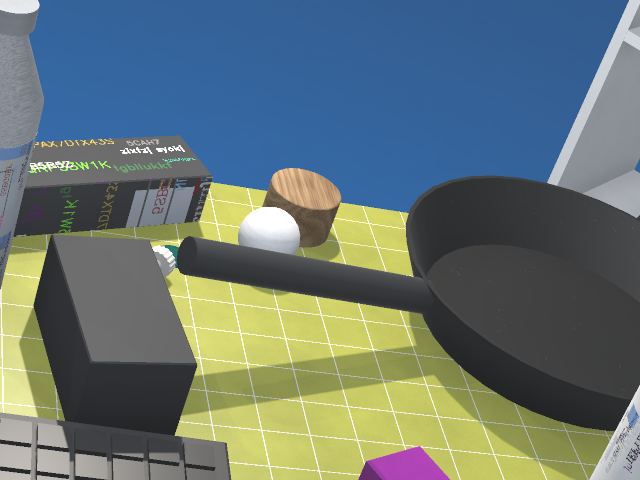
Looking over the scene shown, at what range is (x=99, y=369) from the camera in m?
0.774

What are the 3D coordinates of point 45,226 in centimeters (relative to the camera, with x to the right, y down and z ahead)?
(-16.8, -0.8, 93.4)

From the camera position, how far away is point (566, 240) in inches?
43.20

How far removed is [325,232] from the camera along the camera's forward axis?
1.018 metres

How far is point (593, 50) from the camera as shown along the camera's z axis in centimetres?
369.5

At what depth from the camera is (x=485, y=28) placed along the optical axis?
360.6 cm

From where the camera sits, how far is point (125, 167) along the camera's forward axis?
0.958 meters

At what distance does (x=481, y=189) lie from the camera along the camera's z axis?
1.073m

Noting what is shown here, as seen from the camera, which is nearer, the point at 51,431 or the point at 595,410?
the point at 51,431

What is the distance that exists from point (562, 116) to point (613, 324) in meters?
2.332

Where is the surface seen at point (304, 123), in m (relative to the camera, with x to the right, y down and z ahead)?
(-0.030, -0.225, 2.948)

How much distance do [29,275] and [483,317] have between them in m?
0.299

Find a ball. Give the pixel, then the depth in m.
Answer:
(270, 231), 0.955 m

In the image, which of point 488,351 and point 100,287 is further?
point 488,351

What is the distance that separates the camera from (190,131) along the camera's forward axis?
2792 mm

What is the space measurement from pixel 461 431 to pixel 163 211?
23.9 centimetres

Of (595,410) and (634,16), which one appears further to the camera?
(634,16)

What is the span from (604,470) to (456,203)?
0.279 m

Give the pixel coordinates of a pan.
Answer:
(503,281)
